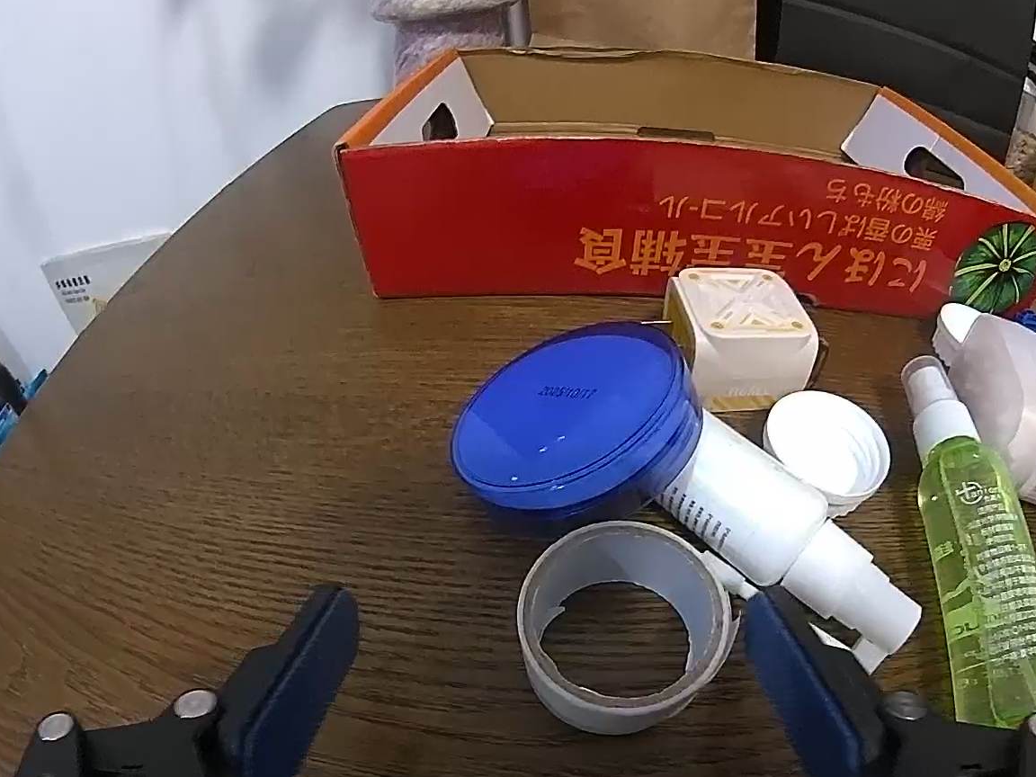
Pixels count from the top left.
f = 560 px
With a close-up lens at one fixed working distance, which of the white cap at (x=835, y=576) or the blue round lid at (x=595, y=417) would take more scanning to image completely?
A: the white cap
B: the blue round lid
B

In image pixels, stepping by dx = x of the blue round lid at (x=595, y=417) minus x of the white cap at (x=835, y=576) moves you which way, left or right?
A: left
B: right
A

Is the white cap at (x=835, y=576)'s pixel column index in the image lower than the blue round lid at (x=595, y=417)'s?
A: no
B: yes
A

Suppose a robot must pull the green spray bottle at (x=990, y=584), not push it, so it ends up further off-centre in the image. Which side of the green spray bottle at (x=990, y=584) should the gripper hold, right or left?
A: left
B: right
B

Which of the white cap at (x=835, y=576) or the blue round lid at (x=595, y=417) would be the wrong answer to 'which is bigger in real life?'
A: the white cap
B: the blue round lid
A

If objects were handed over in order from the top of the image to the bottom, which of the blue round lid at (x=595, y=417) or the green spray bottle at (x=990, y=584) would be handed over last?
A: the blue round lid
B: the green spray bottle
B

